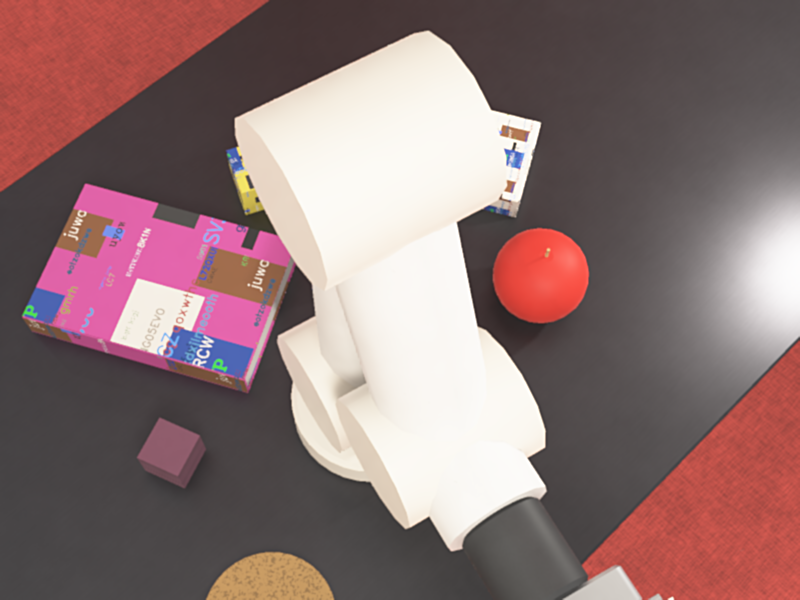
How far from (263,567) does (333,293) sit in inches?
11.52

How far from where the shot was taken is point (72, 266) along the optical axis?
0.90 meters

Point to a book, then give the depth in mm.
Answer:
(163, 287), 891 mm

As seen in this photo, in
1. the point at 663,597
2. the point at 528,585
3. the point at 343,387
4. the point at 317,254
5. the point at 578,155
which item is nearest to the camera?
the point at 317,254

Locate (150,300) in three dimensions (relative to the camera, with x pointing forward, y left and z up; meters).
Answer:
(0.886, 0.198, 0.000)

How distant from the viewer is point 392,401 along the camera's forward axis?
0.64m

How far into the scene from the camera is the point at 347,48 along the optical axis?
1028 millimetres

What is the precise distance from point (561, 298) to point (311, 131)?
0.41 meters

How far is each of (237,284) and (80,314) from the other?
0.12 metres

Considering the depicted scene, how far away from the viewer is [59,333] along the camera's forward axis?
2.913 feet

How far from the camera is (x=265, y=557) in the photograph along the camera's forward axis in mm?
827

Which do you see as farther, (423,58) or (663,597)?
(663,597)

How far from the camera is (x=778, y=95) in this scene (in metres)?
1.02

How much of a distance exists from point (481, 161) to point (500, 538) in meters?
0.24

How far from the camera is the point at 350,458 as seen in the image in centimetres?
82.8

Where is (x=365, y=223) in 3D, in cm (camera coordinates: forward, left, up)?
(50.8, 1.6, 3.5)

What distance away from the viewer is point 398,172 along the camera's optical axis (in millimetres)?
506

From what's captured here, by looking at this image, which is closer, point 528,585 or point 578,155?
point 528,585
